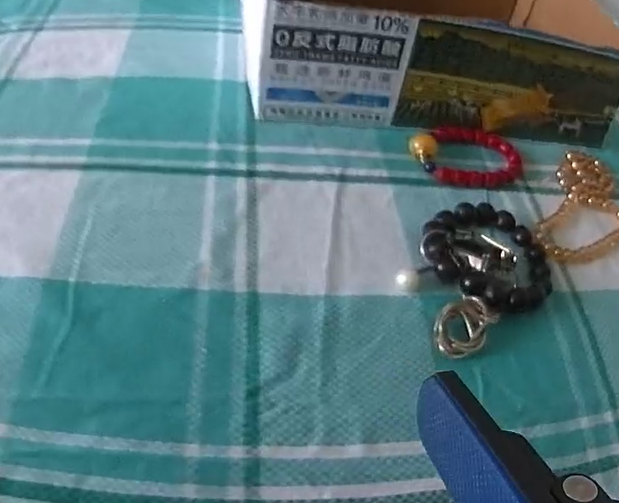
The distance from the camera to the spot at pixel <443, 57> is 297 millimetres.
The distance from the camera to the spot at pixel <483, 68> is 305 millimetres.
The distance from the camera to the spot at pixel <522, 210> is 305 millimetres.
The distance from the camera to the spot at pixel <123, 333> is 206 millimetres.
The distance from the camera to the spot at pixel <372, 3> is 462 millimetres.
The distance from the camera to the spot at pixel <197, 480> is 173 millimetres.
The distance between the lens and the spot at pixel <492, 16> is 482 millimetres.
